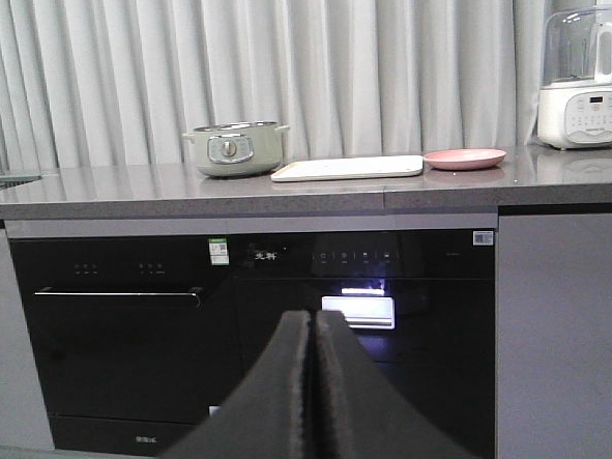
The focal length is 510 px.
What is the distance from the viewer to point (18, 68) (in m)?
1.938

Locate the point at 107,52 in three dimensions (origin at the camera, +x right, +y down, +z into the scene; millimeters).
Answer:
(-711, -635, 1846)

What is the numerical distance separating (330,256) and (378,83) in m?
0.731

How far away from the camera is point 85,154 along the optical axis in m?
2.008

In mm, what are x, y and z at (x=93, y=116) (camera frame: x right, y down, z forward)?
(-785, -419, 1914)

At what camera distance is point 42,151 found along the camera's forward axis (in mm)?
2000

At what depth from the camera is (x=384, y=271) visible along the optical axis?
3.755 ft

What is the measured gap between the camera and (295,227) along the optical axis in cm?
116.0

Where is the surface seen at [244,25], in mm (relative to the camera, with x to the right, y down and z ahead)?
(-201, -672, 1686)

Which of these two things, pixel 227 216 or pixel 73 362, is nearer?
pixel 227 216

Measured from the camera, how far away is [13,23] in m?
1.874

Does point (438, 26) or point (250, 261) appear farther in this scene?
point (438, 26)

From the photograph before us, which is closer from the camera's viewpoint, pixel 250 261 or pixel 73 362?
pixel 250 261

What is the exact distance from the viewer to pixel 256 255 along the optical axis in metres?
1.200

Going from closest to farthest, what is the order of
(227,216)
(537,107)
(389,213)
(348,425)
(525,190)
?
(348,425)
(525,190)
(389,213)
(227,216)
(537,107)

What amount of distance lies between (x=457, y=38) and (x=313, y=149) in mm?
573

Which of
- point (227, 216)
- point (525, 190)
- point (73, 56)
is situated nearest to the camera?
point (525, 190)

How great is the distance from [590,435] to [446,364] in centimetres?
34.6

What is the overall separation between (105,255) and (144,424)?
0.481 m

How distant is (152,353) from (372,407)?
1.356m

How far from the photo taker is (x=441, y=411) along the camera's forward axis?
1210mm

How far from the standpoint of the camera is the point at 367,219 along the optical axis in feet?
3.666

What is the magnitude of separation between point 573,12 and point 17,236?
1569mm
